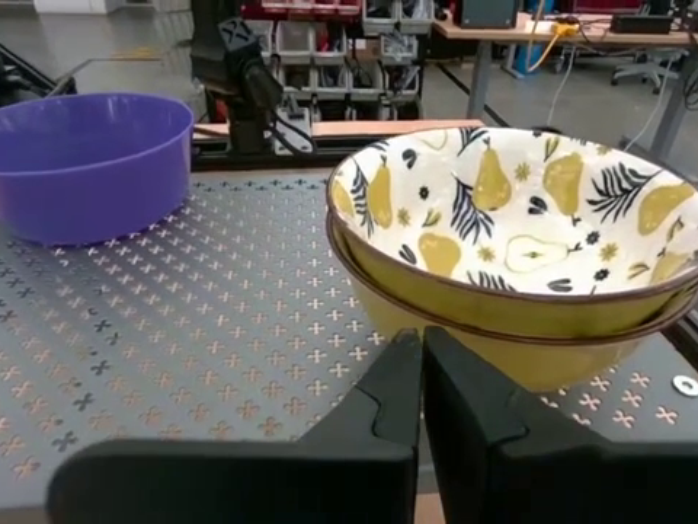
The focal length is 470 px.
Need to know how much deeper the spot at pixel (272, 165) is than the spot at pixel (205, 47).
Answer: 94 mm
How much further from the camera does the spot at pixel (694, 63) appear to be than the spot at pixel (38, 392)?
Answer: 2220 mm
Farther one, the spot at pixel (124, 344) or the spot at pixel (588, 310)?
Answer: The spot at pixel (124, 344)
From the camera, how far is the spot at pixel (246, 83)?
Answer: 573 mm
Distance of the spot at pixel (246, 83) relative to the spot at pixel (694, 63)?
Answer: 2788 mm
